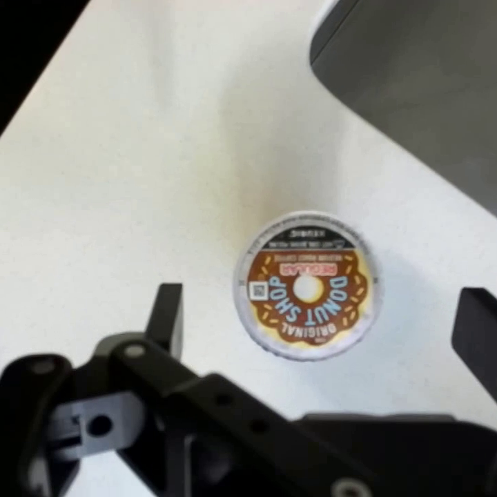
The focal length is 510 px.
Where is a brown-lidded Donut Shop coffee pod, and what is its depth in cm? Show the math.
Position in the image: (306, 273)
Endpoints: (273, 221), (339, 353)
Size in the image = sqrt((339 - 273)^2 + (353 - 221)^2) = 148 px
True size: about 4.8 cm
Distance = focal length * true size / size in the image = 510 * 4.8 / 148 = 16.5 cm
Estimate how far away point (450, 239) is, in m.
0.206
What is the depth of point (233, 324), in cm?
21.5
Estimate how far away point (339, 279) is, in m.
0.163
